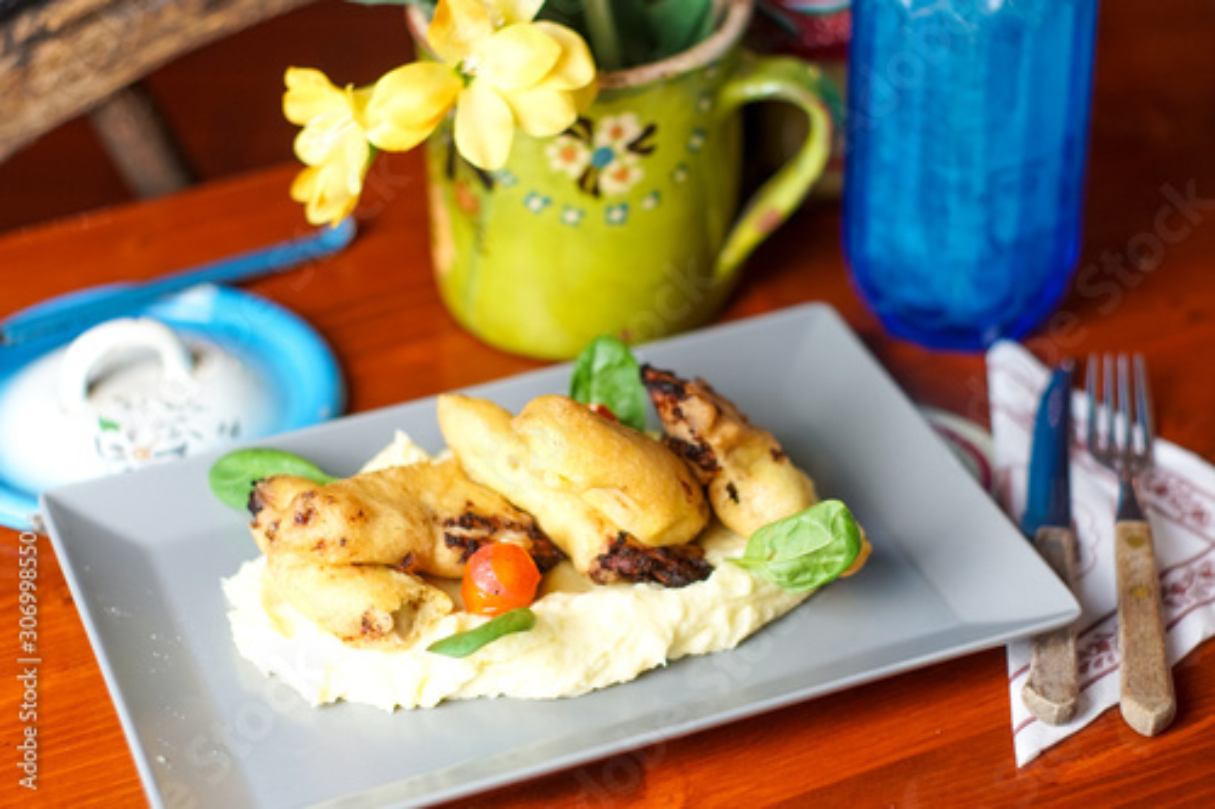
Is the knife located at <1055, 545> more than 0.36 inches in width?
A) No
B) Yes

B

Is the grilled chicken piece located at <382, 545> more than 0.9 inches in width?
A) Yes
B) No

A

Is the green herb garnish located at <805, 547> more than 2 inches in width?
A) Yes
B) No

B

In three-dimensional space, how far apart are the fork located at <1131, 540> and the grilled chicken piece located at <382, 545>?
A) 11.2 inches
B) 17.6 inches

A

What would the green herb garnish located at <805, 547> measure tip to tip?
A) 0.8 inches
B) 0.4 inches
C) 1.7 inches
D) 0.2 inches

C

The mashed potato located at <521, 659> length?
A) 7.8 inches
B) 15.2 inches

A

